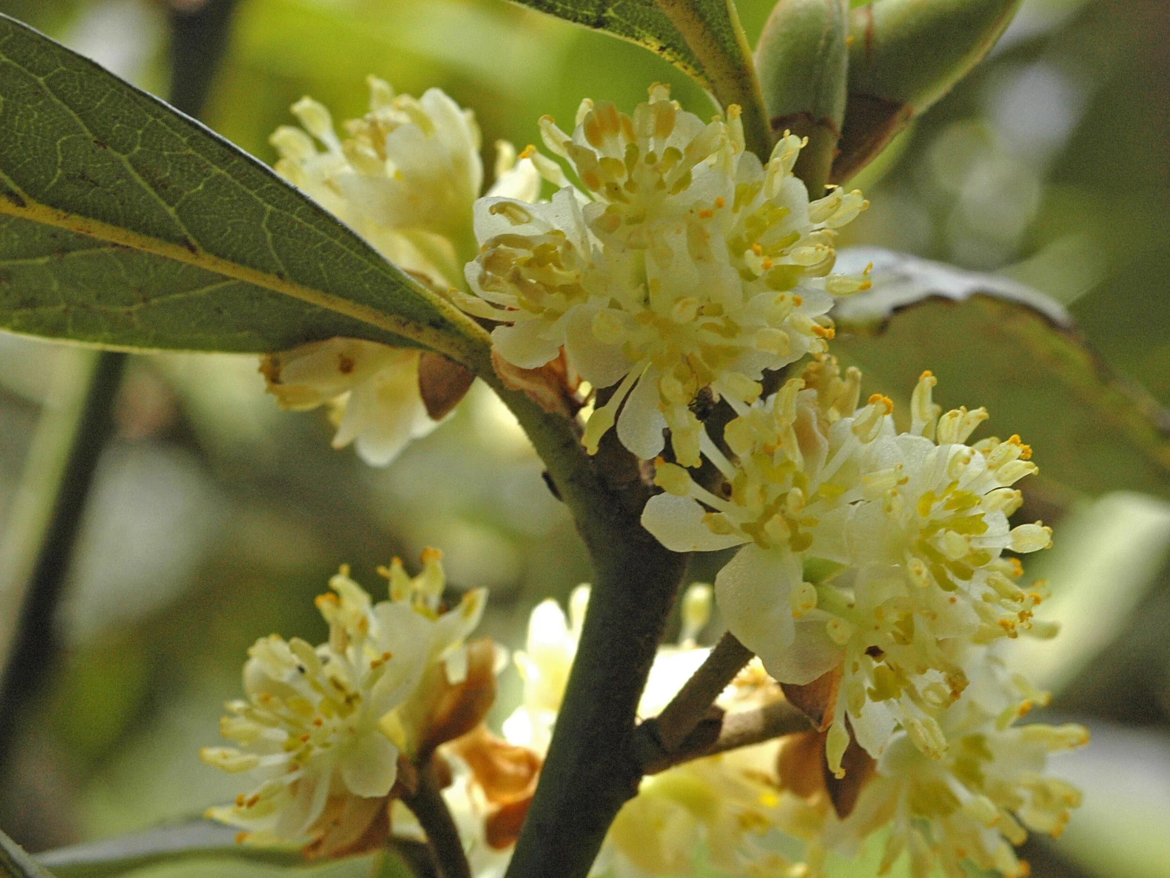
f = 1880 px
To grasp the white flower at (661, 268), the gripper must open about 2.0 cm.
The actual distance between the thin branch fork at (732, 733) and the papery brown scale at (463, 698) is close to 1.8 cm.
